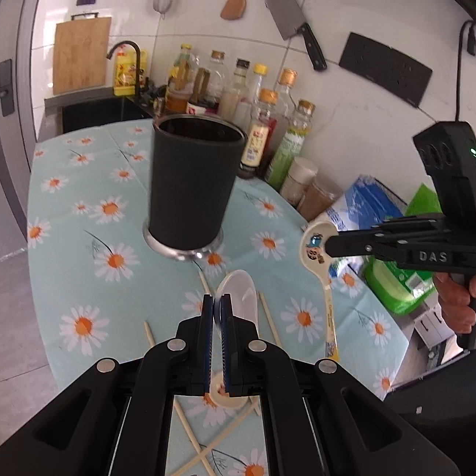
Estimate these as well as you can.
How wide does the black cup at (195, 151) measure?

9.4cm

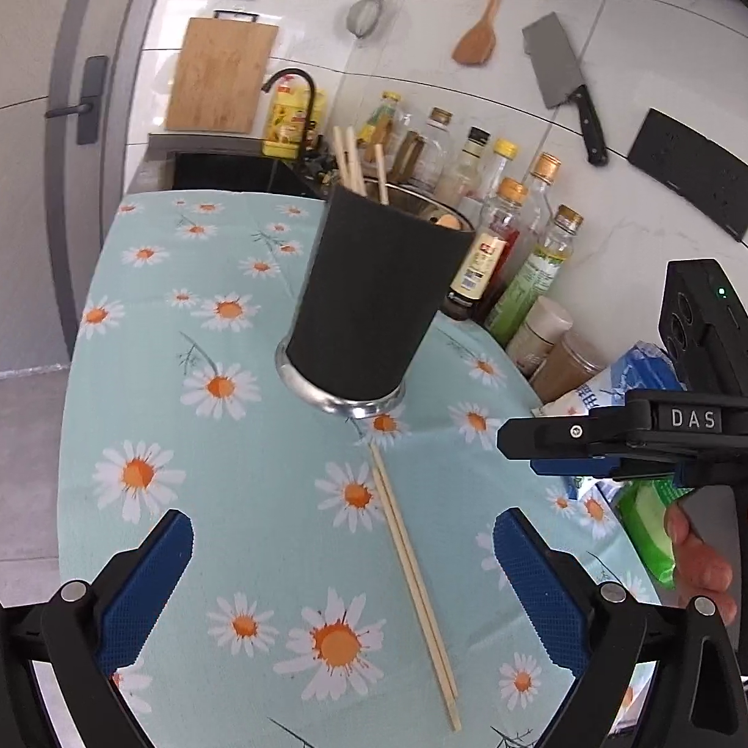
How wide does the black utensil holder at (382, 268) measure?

9.6cm

